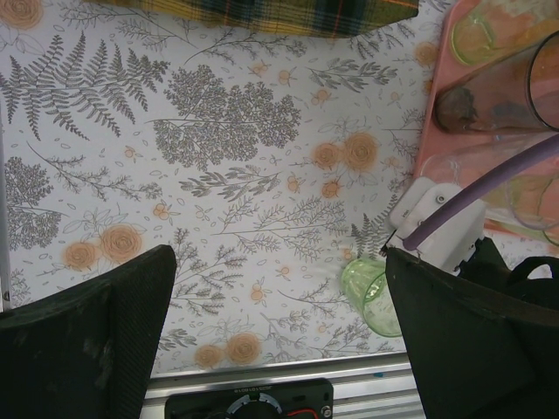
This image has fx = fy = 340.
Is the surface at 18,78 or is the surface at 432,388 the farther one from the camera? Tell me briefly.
Probably the surface at 18,78.
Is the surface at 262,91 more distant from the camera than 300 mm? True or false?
True.
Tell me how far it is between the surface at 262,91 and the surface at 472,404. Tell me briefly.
Approximately 342 mm.
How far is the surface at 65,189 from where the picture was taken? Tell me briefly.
Close to 339 mm.
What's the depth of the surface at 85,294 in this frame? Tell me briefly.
Approximately 89 mm.
